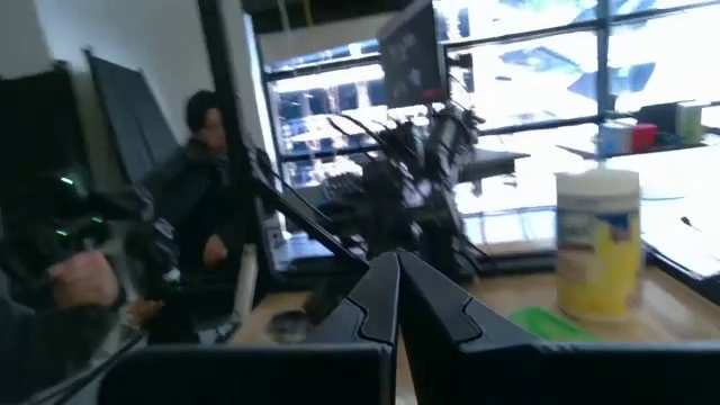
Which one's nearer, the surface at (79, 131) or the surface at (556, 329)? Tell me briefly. the surface at (556, 329)
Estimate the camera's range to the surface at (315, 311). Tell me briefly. Around 0.56 m.
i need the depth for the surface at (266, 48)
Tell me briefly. Depth: 3.31 m.
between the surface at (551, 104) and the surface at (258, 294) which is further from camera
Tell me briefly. The surface at (551, 104), by depth.
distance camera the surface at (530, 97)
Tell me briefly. 3.30 m or so.
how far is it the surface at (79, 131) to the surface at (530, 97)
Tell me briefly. Close to 3.47 m.
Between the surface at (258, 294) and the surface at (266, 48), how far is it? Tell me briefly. About 3.12 m.
